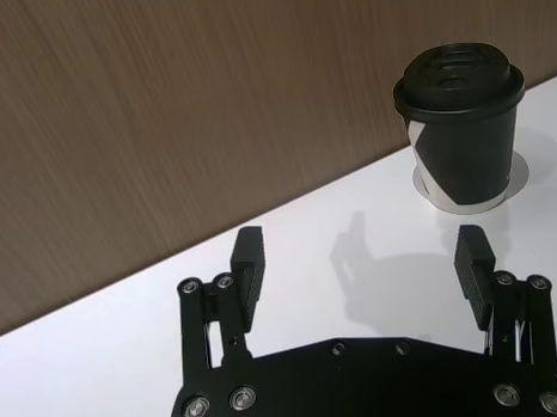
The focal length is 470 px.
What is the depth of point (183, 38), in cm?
33.1
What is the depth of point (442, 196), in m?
0.35
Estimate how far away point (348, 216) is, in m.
0.38
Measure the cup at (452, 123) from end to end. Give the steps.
Real size: about 12.4 cm
Opposite edges: (439, 206), (466, 43)
Size in the image = sqrt((466 - 439)^2 + (206 - 43)^2) = 165 px
